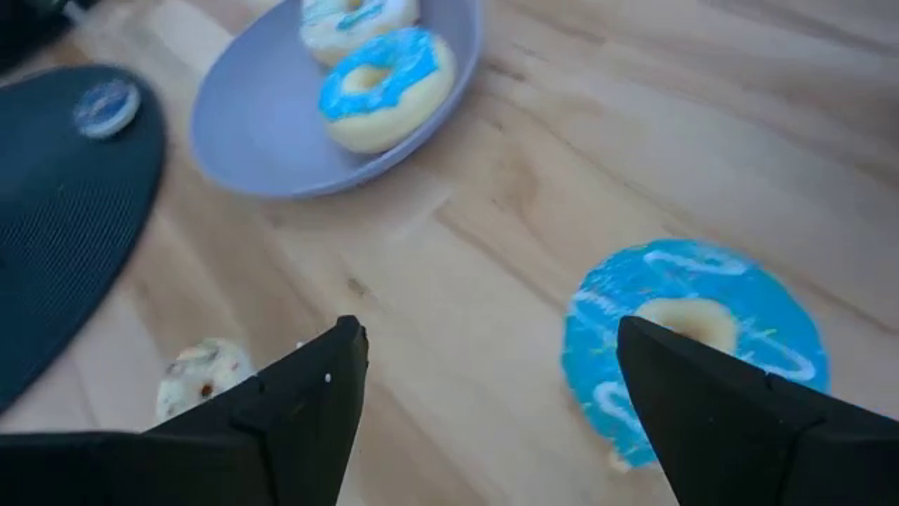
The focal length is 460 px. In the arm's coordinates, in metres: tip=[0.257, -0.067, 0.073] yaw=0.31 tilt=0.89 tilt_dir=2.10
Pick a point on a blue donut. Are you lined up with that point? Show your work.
Blue donut: at (401, 51)
Spot straight below the gripper: (532, 406)
Offset right in the picture ≈ -0.052 m
Offset up in the picture ≈ 0.182 m
Picture right, in the arm's axes = (cos(yaw), sin(yaw)) = (cos(0.31), sin(0.31)) = (0.952, 0.305)
Picture up, in the arm's axes = (-sin(yaw), cos(yaw)) = (-0.305, 0.952)
Move = offset right × picture right + offset up × picture up = -0.052 × (0.952, 0.305) + 0.182 × (-0.305, 0.952) = (-0.105, 0.157) m
Goal = tip + move = (0.257, -0.067) + (-0.105, 0.157) = (0.152, 0.090) m
Distance to move = √((-0.105)² + 0.157²) = 0.189 m
Lined up (within 0.02 m)? 0.189 ≥ 0.02, so no
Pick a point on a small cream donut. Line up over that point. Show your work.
Small cream donut: at (388, 85)
Spot straight below the gripper: (532, 406)
Offset right in the picture ≈ -0.057 m
Offset up in the picture ≈ 0.155 m
Picture right, in the arm's axes = (cos(yaw), sin(yaw)) = (cos(0.31), sin(0.31)) = (0.952, 0.305)
Picture up, in the arm's axes = (-sin(yaw), cos(yaw)) = (-0.305, 0.952)
Move = offset right × picture right + offset up × picture up = -0.057 × (0.952, 0.305) + 0.155 × (-0.305, 0.952) = (-0.102, 0.130) m
Goal = tip + move = (0.257, -0.067) + (-0.102, 0.130) = (0.155, 0.063) m
Distance to move = √((-0.102)² + 0.130²) = 0.165 m
Lined up before the move (within 0.02 m)? 0.165 ≥ 0.02, so no
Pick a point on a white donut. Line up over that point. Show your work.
White donut: at (211, 367)
Spot straight below the gripper: (532, 406)
Offset right in the picture ≈ -0.144 m
Offset up in the picture ≈ 0.020 m
Picture right, in the arm's axes = (cos(yaw), sin(yaw)) = (cos(0.31), sin(0.31)) = (0.952, 0.305)
Picture up, in the arm's axes = (-sin(yaw), cos(yaw)) = (-0.305, 0.952)
Move = offset right × picture right + offset up × picture up = -0.144 × (0.952, 0.305) + 0.020 × (-0.305, 0.952) = (-0.143, -0.025) m
Goal = tip + move = (0.257, -0.067) + (-0.143, -0.025) = (0.114, -0.092) m
Distance to move = √((-0.143)² + (-0.025)²) = 0.145 m
Lined up before the move (within 0.02 m)? 0.145 ≥ 0.02, so no
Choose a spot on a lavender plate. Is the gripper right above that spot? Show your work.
Lavender plate: at (267, 152)
Spot straight below the gripper: (532, 406)
Offset right in the picture ≈ -0.152 m
Offset up in the picture ≈ 0.160 m
Picture right, in the arm's axes = (cos(yaw), sin(yaw)) = (cos(0.31), sin(0.31)) = (0.952, 0.305)
Picture up, in the arm's axes = (-sin(yaw), cos(yaw)) = (-0.305, 0.952)
Move = offset right × picture right + offset up × picture up = -0.152 × (0.952, 0.305) + 0.160 × (-0.305, 0.952) = (-0.194, 0.106) m
Goal = tip + move = (0.257, -0.067) + (-0.194, 0.106) = (0.063, 0.039) m
Distance to move = √((-0.194)² + 0.106²) = 0.221 m
Lined up (within 0.02 m)? 0.221 ≥ 0.02, so no
